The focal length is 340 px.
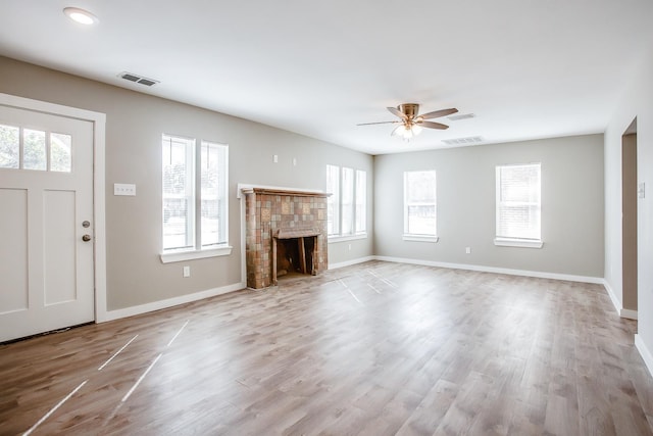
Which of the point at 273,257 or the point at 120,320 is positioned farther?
the point at 273,257

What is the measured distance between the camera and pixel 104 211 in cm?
362

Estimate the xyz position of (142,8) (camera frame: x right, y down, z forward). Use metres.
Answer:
(-1.24, -1.41, 2.27)

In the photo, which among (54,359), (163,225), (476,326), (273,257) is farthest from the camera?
(273,257)

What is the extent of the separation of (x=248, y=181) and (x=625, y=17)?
14.4 feet

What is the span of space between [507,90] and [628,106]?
1.16m

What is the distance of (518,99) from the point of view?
4016 millimetres

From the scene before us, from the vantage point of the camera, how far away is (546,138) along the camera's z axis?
6.05 m

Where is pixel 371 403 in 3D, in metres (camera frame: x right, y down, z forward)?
(0.28, 1.16, 2.11)

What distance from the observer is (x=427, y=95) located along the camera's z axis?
394cm

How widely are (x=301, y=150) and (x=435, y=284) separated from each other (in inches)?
128

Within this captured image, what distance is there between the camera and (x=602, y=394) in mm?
2225

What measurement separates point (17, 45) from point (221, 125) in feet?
7.41

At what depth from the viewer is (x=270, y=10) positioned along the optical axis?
2.29 meters

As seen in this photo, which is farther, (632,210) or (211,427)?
(632,210)

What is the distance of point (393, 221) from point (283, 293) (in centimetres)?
387

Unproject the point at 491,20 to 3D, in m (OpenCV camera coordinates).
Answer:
(1.17, -1.39, 2.38)

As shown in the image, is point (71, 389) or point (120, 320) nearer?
point (71, 389)

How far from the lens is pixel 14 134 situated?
3.07 metres

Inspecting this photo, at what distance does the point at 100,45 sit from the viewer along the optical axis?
2.79 metres

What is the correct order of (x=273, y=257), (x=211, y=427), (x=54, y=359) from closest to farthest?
(x=211, y=427) → (x=54, y=359) → (x=273, y=257)

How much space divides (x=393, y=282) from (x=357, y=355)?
9.62 feet

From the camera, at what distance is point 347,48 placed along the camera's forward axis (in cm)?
281
